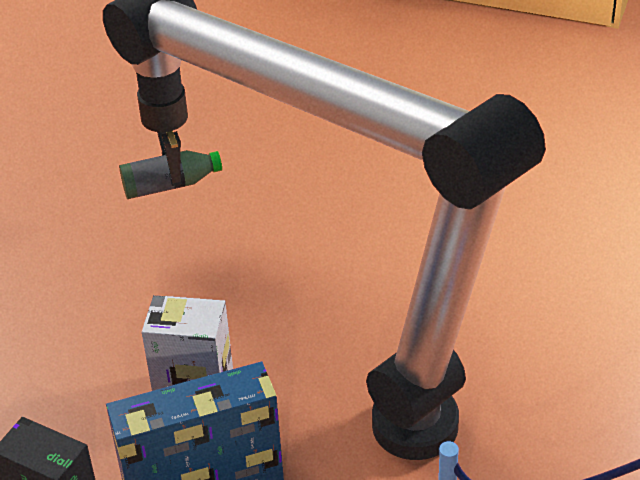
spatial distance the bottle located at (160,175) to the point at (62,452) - 1.5 feet.
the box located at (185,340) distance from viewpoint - 6.0 feet.
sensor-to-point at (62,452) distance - 5.9 feet.
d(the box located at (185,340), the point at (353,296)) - 1.1 feet.
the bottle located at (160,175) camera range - 6.7 feet.
